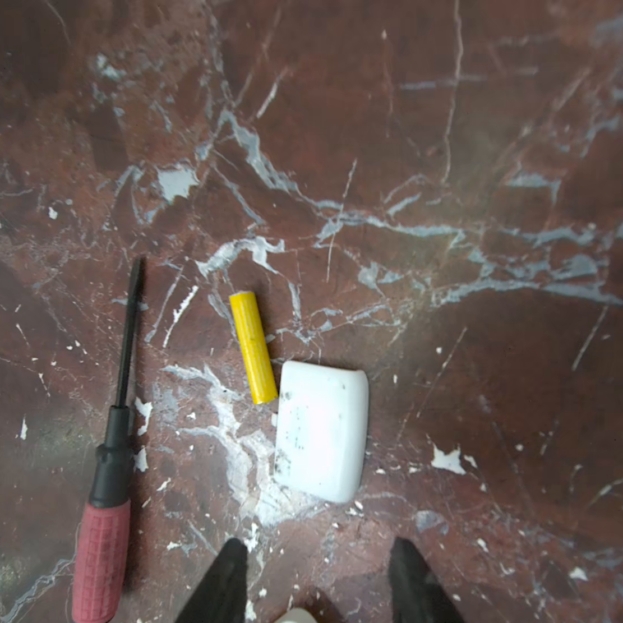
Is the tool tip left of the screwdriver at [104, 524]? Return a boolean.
False

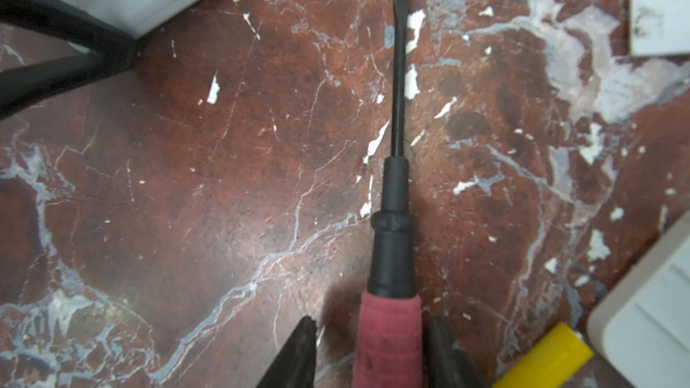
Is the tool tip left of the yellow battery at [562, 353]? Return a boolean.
True

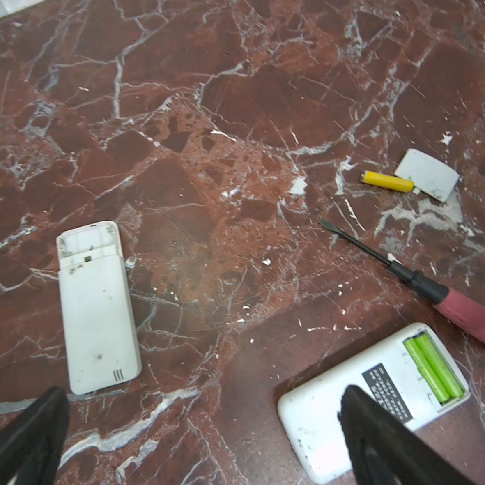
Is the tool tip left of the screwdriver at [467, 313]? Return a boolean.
True

